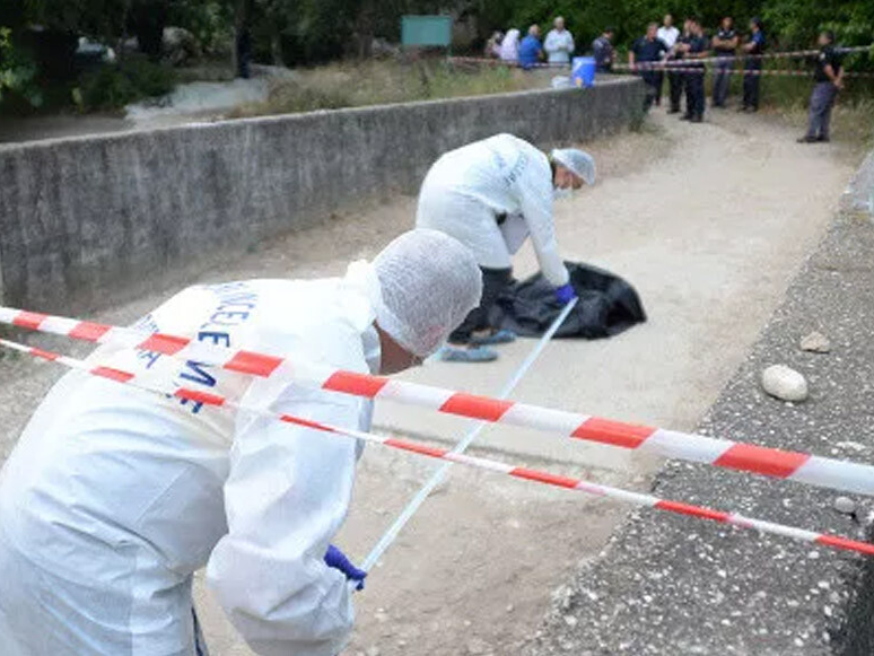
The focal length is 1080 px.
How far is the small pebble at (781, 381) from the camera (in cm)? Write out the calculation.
Edges: (761, 372), (808, 395)
Actual size ≈ 15.8 cm
Size in pixels = √((808 − 761)² + (395 − 372)²) = 52 px
Depth = focal length × actual size ÷ size in pixels = 1080 × 15.8 ÷ 52 = 328.2 cm
